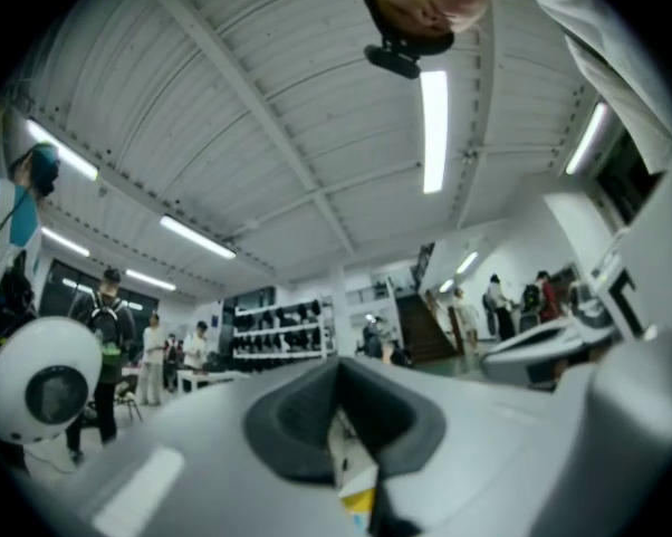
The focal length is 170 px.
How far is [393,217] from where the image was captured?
263.9 centimetres

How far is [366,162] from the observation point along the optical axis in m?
1.728

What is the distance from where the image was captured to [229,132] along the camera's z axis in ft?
3.889

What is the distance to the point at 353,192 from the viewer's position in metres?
2.116

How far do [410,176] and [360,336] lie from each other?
7.088 metres

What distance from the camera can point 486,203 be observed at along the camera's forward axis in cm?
235.4

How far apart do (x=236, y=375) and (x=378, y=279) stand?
20.369 feet

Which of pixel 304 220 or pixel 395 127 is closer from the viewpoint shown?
pixel 395 127

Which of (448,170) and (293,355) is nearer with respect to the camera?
(448,170)

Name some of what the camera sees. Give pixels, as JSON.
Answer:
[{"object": "ceiling", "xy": [258, 123]}]

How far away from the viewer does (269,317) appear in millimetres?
2710

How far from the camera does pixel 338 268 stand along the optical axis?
10.709 feet

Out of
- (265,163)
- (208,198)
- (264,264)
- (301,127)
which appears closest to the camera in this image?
(301,127)

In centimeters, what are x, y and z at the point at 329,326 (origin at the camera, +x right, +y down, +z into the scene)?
(-10.8, 101.9, 283.8)

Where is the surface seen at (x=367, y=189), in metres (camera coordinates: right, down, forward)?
(0.419, -1.052, 2.088)

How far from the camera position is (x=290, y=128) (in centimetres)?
130.2

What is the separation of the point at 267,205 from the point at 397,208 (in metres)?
1.930

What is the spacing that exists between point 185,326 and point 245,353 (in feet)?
11.016
